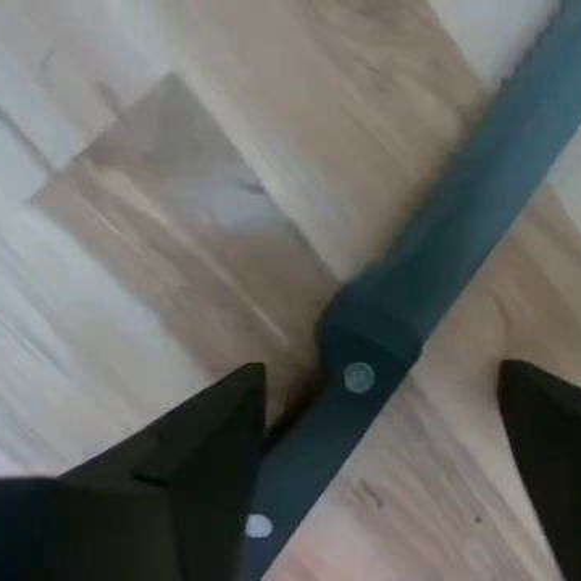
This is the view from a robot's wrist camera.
1. From the wrist camera, does the black-handled knife seen at 472,242 show up left or right of the gripper?
Right for the black-handled knife seen at 472,242.
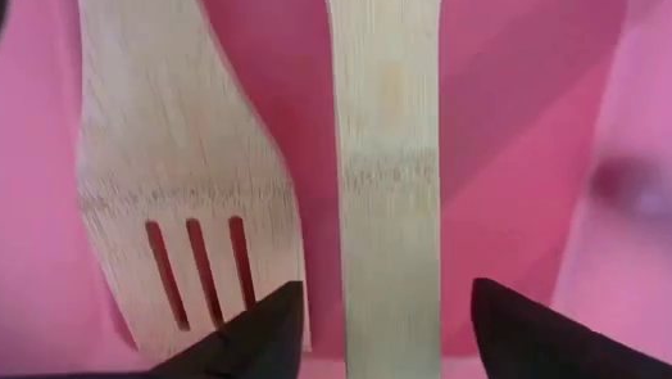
2. From the wrist camera, does the slotted turner seen at 187,237 show up left or right of the gripper?
Left for the slotted turner seen at 187,237.
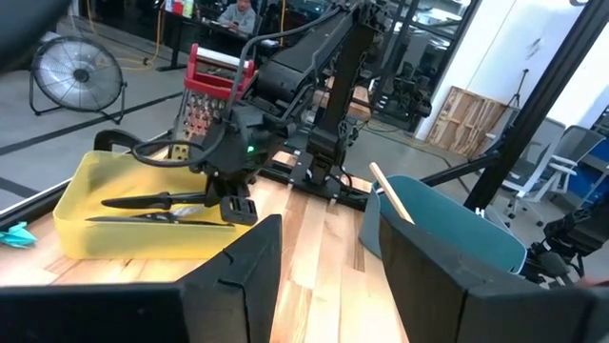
3. From the wrist camera, does the yellow tray seen at 105,224 show up left or right of the gripper?
Left for the yellow tray seen at 105,224.
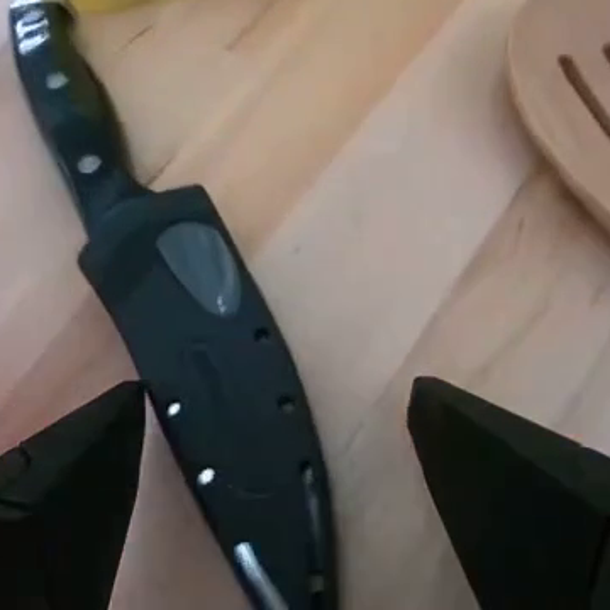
4. From the wrist camera, does the black-handled knife seen at 199,366 show up left or right of the gripper?
Left for the black-handled knife seen at 199,366.
